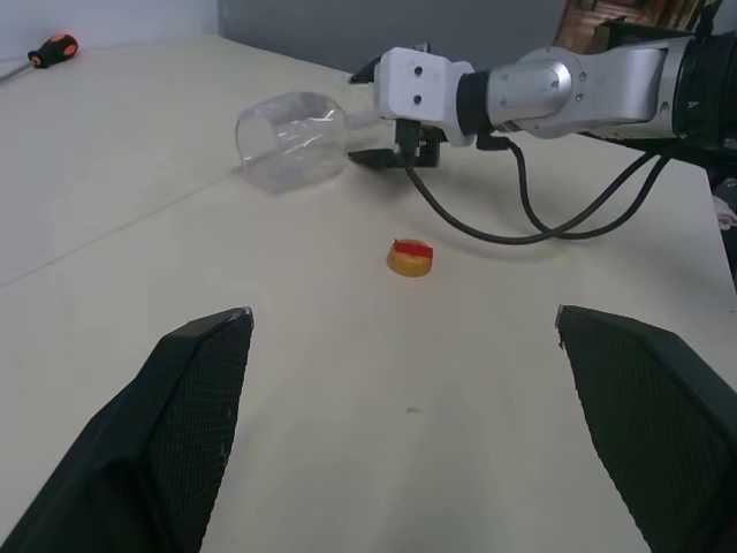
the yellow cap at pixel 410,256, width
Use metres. 0.027 m
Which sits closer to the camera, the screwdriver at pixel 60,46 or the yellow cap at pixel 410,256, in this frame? the yellow cap
